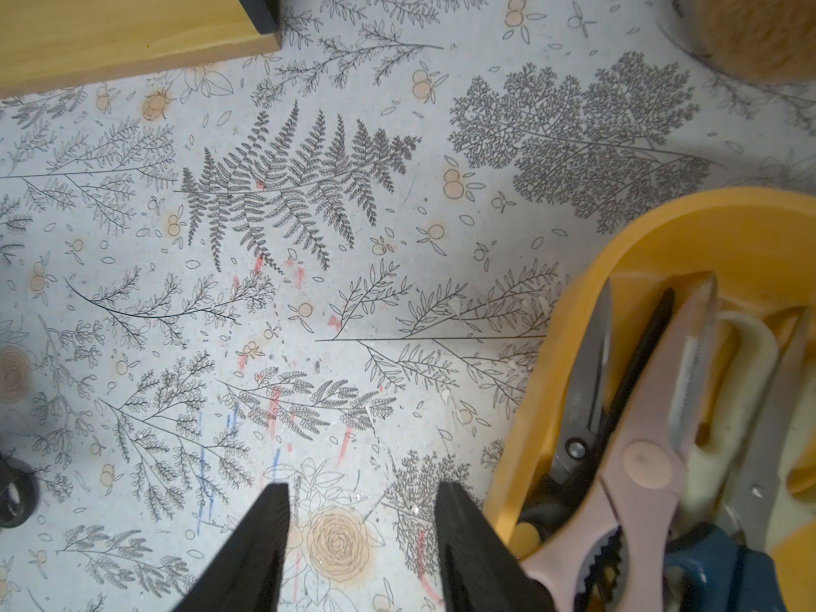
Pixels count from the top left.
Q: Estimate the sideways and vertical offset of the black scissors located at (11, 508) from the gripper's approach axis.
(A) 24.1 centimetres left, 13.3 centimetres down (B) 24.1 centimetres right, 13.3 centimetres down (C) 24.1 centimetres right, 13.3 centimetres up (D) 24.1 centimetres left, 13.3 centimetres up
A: A
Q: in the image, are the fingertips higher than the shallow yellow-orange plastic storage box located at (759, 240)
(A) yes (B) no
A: B
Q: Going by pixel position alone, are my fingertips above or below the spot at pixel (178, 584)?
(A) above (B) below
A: A
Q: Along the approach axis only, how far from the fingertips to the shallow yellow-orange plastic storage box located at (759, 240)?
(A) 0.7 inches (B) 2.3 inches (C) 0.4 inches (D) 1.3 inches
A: B
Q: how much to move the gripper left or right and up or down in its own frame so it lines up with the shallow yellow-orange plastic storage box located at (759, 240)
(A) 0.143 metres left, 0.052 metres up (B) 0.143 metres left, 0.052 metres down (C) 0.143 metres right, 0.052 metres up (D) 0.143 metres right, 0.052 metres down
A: C
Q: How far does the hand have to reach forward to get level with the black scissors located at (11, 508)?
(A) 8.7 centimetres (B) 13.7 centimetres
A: A
